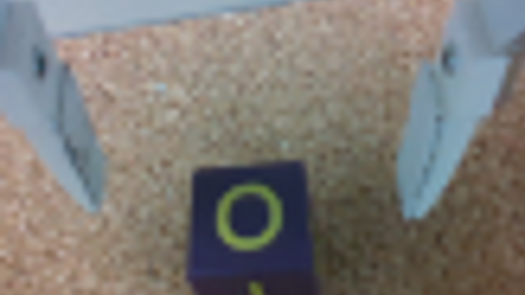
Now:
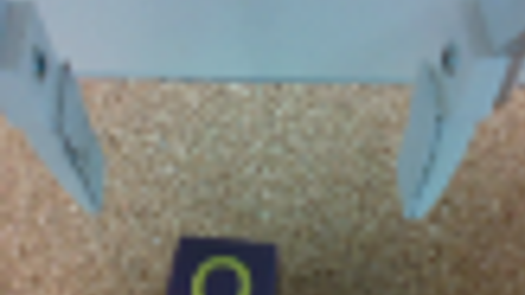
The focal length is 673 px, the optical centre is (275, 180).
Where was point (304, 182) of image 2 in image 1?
[321, 103]
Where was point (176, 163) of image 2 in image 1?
[178, 107]
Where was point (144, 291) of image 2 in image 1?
[167, 245]
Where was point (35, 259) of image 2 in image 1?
[45, 232]
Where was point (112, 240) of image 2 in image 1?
[124, 198]
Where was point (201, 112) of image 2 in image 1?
[197, 50]
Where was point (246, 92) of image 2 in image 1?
[241, 20]
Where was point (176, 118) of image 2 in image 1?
[171, 61]
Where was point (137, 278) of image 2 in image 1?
[158, 233]
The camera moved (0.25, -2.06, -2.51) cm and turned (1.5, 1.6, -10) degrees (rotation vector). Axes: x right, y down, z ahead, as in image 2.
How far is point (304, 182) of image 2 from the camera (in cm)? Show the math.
In image 1: (321, 103)
Lens distortion: small
Corrected for the turn = (321, 103) rotated by (-1.5, -1.6, 10) degrees = (313, 128)
Parallax in y = 128 - 182 = -54 px
Pixels from centre = 128 - 180 = -52 px
Depth = (focal length · move down - pixels from centre · move ahead) / parallax = (673 · (-2.06) - (-52) · (-2.51)) / (-54) = (-1386.38 - 130.52) / (-54) = -1516.9 / (-54) = 28.1 cm
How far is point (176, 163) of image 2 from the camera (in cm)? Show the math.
In image 1: (178, 107)
Lens distortion: small
Corrected for the turn = (178, 107) rotated by (-1.5, -1.6, 10) degrees = (172, 107)
Parallax in y = 107 - 163 = -56 px
Pixels from centre = 107 - 180 = -73 px
Depth = (focal length · move down - pixels from centre · move ahead) / parallax = (673 · (-2.06) - (-73) · (-2.51)) / (-56) = (-1386.38 - 183.23) / (-56) = -1569.61 / (-56) = 28.0 cm
